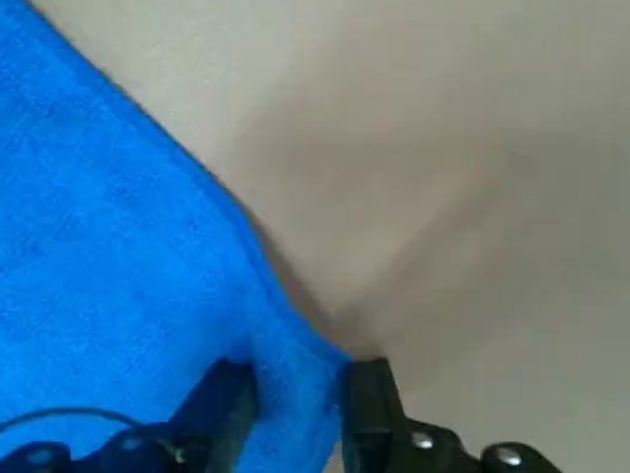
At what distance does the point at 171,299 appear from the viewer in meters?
0.159

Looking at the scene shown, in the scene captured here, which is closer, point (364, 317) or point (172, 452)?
point (172, 452)

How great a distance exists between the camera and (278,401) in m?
0.161

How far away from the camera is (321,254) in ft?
0.509

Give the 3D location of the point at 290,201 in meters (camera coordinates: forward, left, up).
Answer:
(0.151, 0.008, 0.011)

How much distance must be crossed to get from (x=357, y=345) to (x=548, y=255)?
71 mm

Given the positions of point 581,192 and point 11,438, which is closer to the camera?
point 581,192

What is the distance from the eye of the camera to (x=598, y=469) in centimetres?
17.5

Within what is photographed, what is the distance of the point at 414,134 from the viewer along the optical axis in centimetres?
14.5

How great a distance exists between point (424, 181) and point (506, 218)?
30 mm

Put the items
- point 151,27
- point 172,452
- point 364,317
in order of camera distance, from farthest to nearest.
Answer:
point 364,317 → point 151,27 → point 172,452

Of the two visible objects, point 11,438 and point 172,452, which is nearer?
point 172,452

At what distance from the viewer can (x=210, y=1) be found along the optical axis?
5.40 inches

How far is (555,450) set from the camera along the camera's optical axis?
173 millimetres

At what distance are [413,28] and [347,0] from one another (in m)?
0.021

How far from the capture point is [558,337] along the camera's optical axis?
0.529 feet

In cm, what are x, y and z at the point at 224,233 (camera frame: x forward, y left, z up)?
(15.3, 2.9, 0.1)

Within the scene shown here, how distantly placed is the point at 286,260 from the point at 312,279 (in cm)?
1.1

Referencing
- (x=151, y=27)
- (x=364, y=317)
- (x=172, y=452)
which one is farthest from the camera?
(x=364, y=317)

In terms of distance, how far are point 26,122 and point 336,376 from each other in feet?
0.412

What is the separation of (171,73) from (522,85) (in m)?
0.107

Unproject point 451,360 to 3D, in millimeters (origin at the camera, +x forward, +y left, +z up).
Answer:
(164, -48, -43)

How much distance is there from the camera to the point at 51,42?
0.456ft
